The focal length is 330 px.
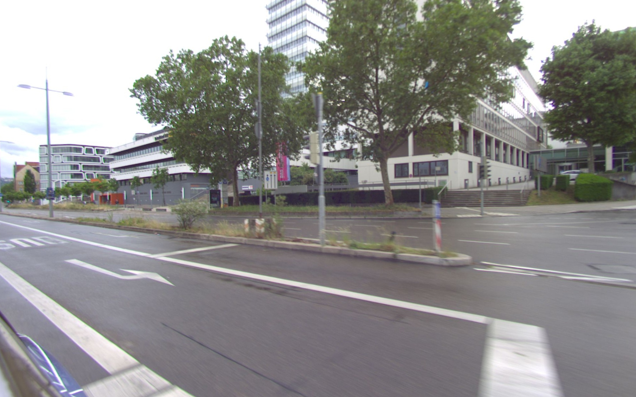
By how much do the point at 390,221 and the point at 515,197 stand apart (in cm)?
1306

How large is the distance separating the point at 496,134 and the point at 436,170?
2384 cm

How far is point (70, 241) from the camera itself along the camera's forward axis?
16067mm

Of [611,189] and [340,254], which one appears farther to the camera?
[611,189]

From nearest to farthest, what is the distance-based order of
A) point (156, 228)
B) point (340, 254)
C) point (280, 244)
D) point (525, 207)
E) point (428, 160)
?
point (340, 254), point (280, 244), point (156, 228), point (525, 207), point (428, 160)

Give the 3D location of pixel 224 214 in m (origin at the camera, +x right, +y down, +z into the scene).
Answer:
(-9.52, 1.57, 33.83)

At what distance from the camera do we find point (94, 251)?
40.5 feet

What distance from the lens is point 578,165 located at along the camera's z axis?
209ft

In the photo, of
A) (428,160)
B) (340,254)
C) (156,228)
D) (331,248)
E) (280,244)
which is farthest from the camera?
(428,160)

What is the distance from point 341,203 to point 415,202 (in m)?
7.44

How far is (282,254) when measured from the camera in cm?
990

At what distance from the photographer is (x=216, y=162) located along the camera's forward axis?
36.0 meters

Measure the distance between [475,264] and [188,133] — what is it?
27.7 meters

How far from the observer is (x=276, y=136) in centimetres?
3264

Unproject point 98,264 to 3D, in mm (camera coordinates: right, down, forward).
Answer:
(-6262, 1841, 9383)

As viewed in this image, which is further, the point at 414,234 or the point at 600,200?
the point at 600,200

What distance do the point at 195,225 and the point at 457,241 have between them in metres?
10.7

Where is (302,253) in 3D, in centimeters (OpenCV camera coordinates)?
(-44, 153, 953)

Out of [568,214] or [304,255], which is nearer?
[304,255]

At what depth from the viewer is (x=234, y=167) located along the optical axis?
3423cm

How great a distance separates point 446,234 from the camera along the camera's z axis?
1419 cm

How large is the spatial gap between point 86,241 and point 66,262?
6592 millimetres

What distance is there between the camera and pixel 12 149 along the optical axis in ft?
195
